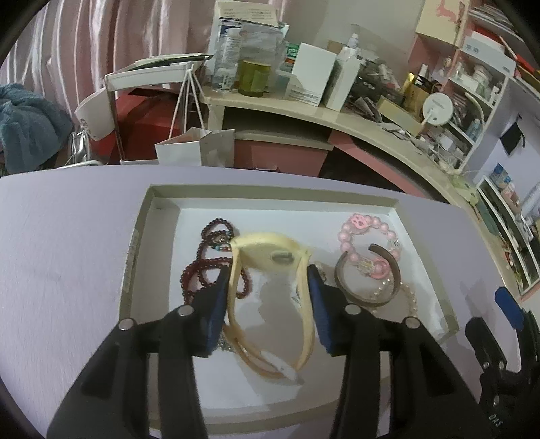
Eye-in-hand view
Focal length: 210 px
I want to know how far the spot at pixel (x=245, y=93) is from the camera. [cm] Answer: 46.8 centimetres.
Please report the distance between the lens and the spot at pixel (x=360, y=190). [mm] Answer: 284 millimetres.
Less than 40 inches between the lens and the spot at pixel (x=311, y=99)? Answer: Yep.
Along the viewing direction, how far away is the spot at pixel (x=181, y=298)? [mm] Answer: 137 millimetres.
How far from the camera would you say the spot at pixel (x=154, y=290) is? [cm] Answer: 13.3 centimetres.
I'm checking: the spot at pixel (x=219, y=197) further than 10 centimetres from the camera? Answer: Yep.
